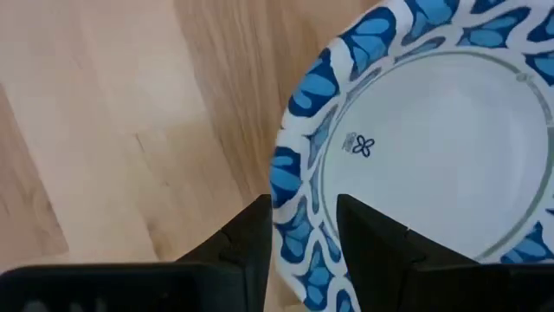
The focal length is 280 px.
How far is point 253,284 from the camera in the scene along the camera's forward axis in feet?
0.22

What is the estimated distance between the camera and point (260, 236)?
0.244 feet

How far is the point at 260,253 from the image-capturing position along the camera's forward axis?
0.08m

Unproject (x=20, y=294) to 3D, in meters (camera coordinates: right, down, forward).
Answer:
(-0.033, 0.017, 0.036)

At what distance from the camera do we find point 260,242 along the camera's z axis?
0.242 ft

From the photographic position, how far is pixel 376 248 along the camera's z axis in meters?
0.07

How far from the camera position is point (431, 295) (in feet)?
0.17

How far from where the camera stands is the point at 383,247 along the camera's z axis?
0.07 m

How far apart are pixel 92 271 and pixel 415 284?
0.06 m

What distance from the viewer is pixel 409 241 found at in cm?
6.7

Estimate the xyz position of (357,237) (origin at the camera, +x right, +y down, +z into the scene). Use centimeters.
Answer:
(2.3, 2.3, 8.4)

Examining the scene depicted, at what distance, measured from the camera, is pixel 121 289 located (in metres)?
0.04

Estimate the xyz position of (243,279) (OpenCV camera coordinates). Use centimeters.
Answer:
(-0.7, 2.5, 5.7)
